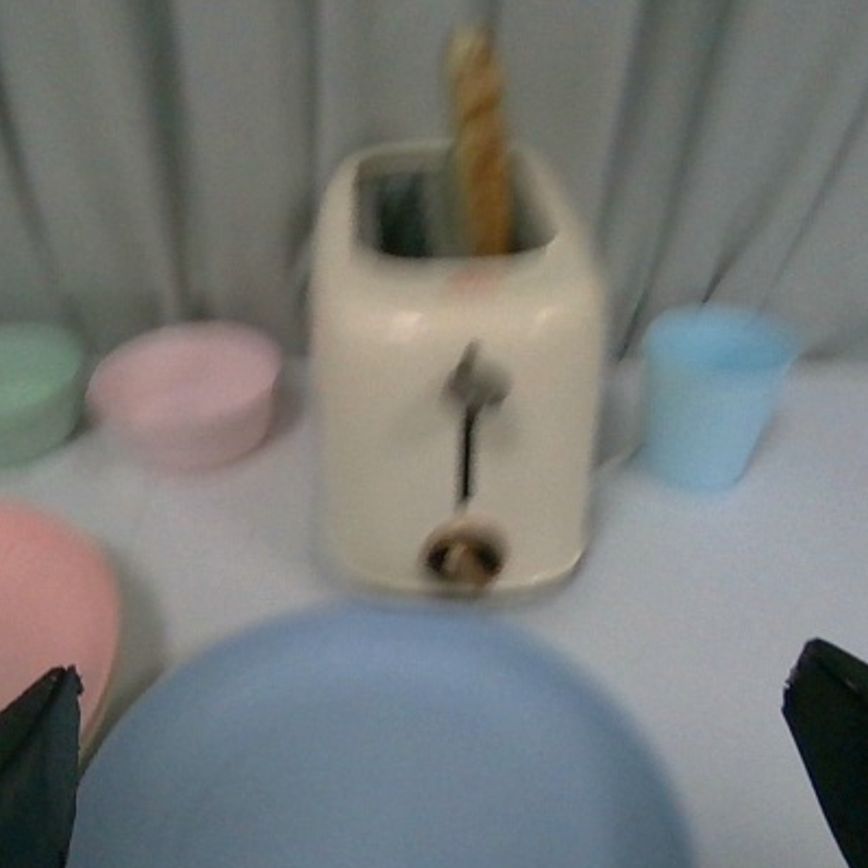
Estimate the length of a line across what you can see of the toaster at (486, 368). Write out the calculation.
Actual size: about 12.0 cm
Opposite edges: (312, 368), (601, 368)
Size in the image = 601 - 312 = 289 px
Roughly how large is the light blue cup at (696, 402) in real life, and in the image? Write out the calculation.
Actual size: about 10.3 cm
Opposite edges: (665, 479), (737, 306)
Size in the image = sqrt((737 - 665)^2 + (479 - 306)^2) = 187 px
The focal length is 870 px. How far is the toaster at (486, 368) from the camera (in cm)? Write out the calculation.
Distance from the camera = focal length * actual size / size in the image = 870 * 12.0 / 289 = 36.1 cm
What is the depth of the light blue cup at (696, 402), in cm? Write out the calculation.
Distance from the camera = focal length * actual size / size in the image = 870 * 10.3 / 187 = 47.9 cm
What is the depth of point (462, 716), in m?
0.369
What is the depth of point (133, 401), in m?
0.562
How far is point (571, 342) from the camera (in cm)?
34.2
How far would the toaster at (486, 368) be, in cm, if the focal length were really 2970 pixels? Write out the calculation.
Distance from the camera = focal length * actual size / size in the image = 2970 * 12.0 / 289 = 123.3 cm
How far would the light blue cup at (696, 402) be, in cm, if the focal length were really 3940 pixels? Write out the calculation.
Distance from the camera = focal length * actual size / size in the image = 3940 * 10.3 / 187 = 217.0 cm
